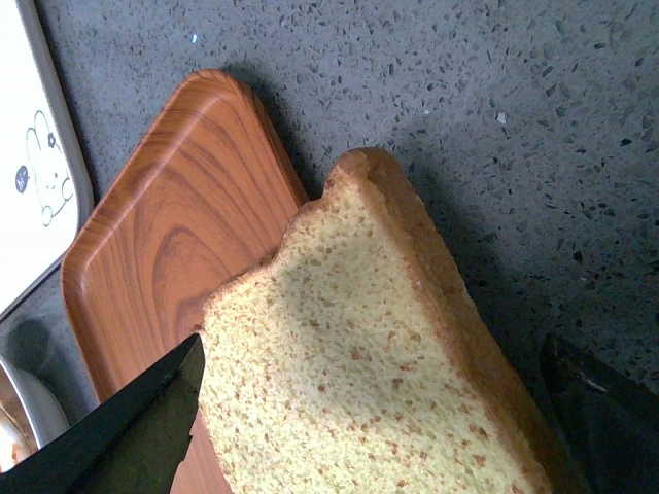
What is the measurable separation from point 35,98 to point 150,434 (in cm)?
30.4

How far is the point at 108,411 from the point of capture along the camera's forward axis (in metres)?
0.071

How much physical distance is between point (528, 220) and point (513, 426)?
5.3cm

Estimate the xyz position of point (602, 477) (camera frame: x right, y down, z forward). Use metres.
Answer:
(0.055, 0.045, 0.082)

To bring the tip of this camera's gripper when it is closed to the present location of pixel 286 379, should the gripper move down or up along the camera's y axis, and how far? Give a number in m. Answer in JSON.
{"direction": "down", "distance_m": 0.018}

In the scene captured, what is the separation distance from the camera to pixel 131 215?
226 mm

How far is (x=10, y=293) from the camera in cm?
37.0

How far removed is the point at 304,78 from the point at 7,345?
1.477 ft

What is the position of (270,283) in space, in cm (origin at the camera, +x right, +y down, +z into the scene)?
(-1.8, 1.0, 12.6)

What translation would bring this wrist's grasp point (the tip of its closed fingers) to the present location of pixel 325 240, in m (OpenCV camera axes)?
(-0.009, -0.025, 0.007)

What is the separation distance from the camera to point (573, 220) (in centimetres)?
10.3

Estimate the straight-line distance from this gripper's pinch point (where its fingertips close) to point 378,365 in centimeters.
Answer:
0.8

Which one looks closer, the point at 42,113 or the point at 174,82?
the point at 174,82

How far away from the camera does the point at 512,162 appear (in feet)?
0.358

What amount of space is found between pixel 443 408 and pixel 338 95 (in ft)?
0.336

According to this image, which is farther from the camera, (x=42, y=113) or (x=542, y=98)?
(x=42, y=113)

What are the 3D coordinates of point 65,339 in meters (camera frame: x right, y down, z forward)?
(-0.208, 0.069, 0.320)

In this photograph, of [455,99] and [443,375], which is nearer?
[443,375]

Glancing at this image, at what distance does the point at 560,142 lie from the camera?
10.2 cm

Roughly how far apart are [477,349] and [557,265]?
0.115ft

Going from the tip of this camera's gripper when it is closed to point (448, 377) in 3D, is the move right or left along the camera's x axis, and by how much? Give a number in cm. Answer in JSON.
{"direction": "right", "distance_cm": 1.8}

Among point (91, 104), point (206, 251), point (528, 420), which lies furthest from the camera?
point (91, 104)

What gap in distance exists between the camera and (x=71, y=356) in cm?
31.7

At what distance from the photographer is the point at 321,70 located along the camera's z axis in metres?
0.141

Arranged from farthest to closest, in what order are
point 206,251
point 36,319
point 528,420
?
point 36,319 > point 206,251 > point 528,420

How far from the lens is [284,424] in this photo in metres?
0.135

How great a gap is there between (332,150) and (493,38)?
6.0 centimetres
